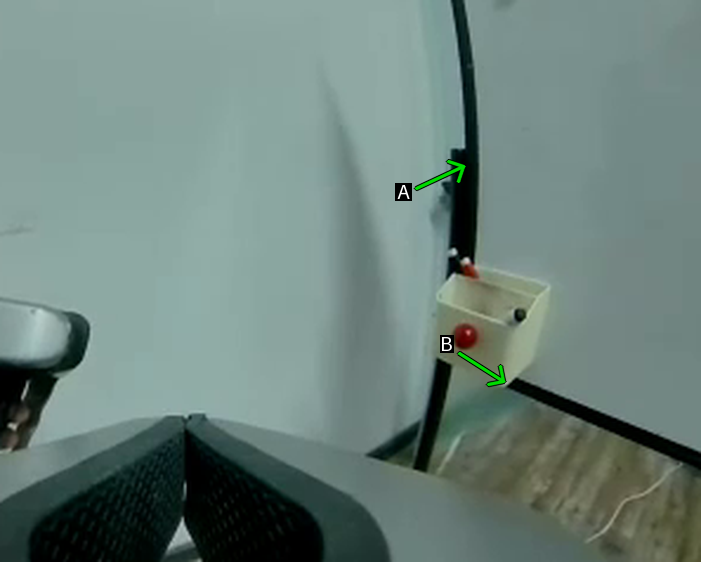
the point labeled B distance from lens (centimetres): 46.6
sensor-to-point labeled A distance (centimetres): 54.0
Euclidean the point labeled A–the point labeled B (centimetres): 29.2
